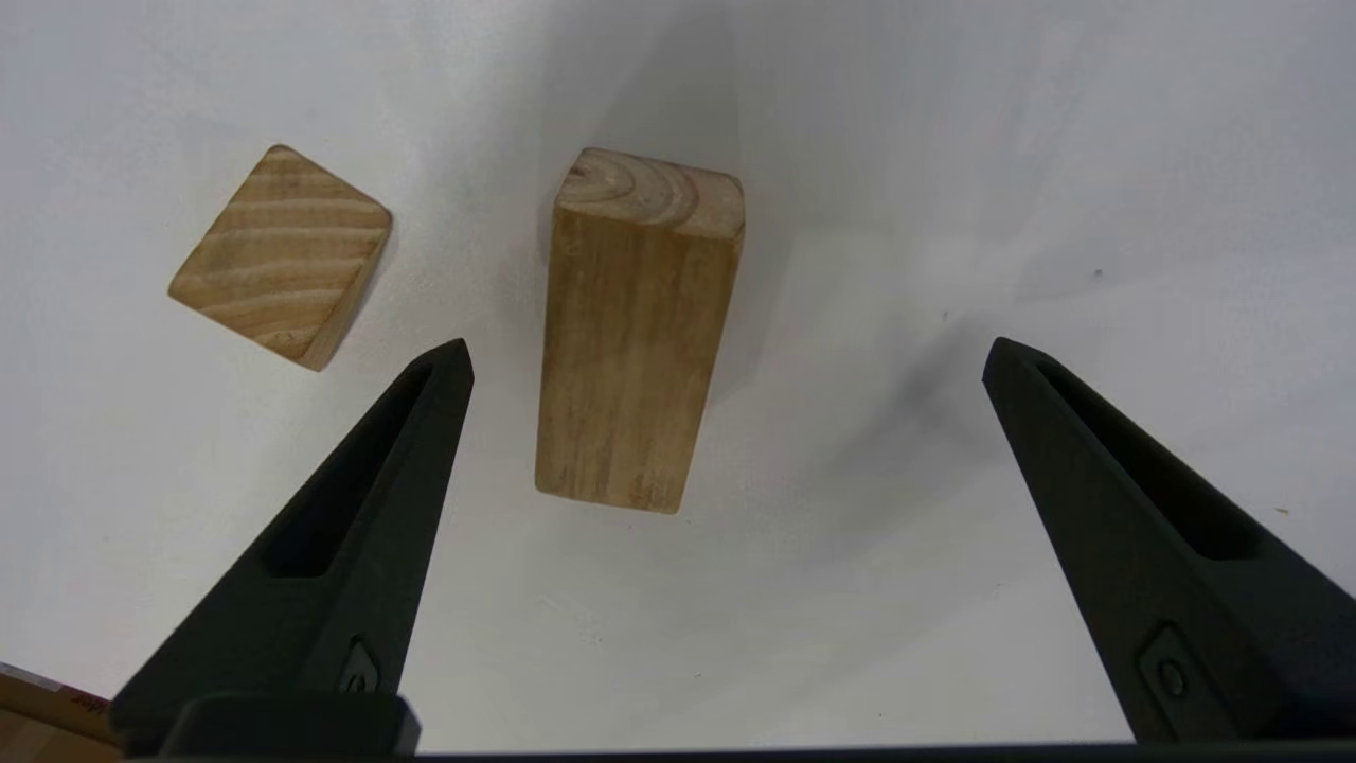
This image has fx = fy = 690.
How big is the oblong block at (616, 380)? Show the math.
True size ≈ 6.5 cm
Endpoints: (592, 502), (661, 161)
Size in pixels = √((661 - 592)² + (502 - 161)²) = 348 px
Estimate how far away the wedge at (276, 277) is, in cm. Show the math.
True size ≈ 3.5 cm
Endpoints: (241, 335), (337, 178)
Size in pixels = √((337 - 241)² + (335 - 178)²) = 184 px
Distance = focal length · true size / size in pixels = 690 · 3.5 / 184 = 13.1 cm
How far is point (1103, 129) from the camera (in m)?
0.12
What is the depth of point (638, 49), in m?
0.12
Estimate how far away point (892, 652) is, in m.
0.21
